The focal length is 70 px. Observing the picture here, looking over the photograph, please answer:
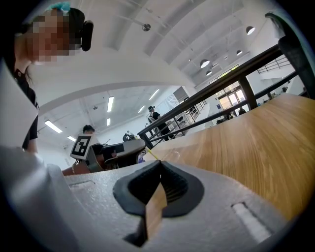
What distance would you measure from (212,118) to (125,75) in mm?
2033

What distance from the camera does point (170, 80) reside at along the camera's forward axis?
2964 millimetres

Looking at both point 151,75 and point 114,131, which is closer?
point 151,75

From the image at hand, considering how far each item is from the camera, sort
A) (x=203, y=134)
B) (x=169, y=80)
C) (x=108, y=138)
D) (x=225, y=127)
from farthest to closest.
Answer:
1. (x=108, y=138)
2. (x=169, y=80)
3. (x=203, y=134)
4. (x=225, y=127)

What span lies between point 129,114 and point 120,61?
4.36m

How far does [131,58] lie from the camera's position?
1.91 m

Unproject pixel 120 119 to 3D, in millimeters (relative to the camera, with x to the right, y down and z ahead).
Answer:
(-2972, -401, 5431)

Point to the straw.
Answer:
(154, 156)

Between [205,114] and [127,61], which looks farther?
[205,114]

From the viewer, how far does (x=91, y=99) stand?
9.072 feet

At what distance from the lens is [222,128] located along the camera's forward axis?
355 millimetres

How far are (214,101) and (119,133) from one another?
29.821 feet

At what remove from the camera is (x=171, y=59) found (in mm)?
3434

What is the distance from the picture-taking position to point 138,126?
5960mm

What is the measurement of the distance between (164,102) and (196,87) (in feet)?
11.61

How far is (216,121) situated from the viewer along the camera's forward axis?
6.14m

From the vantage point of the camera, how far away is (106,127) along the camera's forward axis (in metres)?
5.21

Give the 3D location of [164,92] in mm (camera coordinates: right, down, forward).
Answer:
(455, -2524, 5635)
